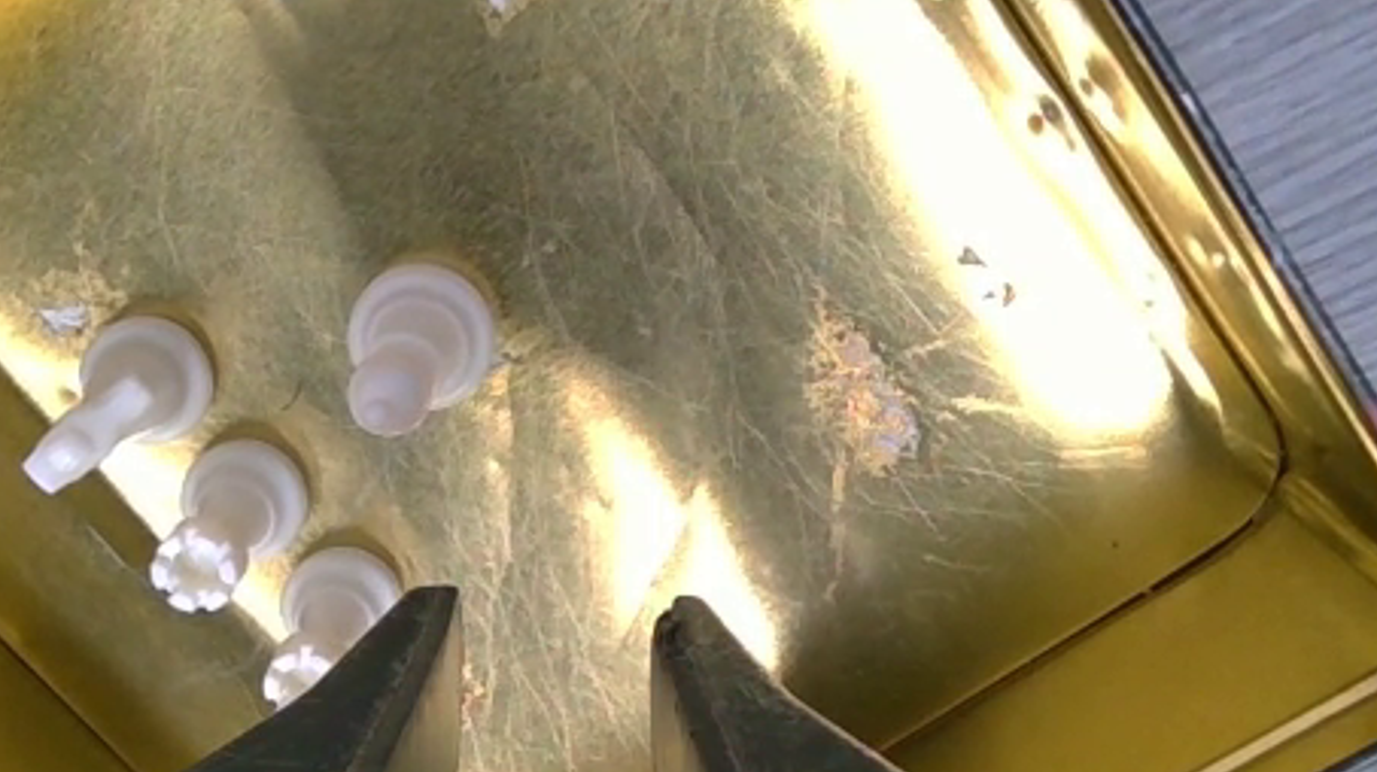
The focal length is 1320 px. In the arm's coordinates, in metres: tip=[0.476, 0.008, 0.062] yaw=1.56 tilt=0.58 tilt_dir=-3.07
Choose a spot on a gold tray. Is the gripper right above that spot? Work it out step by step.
Gold tray: pixel (208, 7)
Where the gripper would land: (568, 503)
Error right in the image ≈ -0.046 m
Error up in the image ≈ 0.068 m
Image right, in the arm's axes = (cos(yaw), sin(yaw)) = (cos(1.56), sin(1.56)) = (0.011, 1.000)
Image up, in the arm's axes = (-sin(yaw), cos(yaw)) = (-1.000, 0.011)
Move = error right · image right + error up · image up = -0.046 · (0.011, 1.000) + 0.068 · (-1.000, 0.011) = (-0.069, -0.045) m
New position = tip + move = (0.476, 0.008) + (-0.069, -0.045) = (0.407, -0.037) m
Distance to move = √((-0.069)² + (-0.045)²) = 0.082 m
Lined up (within 0.02 m)? 0.082 ≥ 0.02, so no
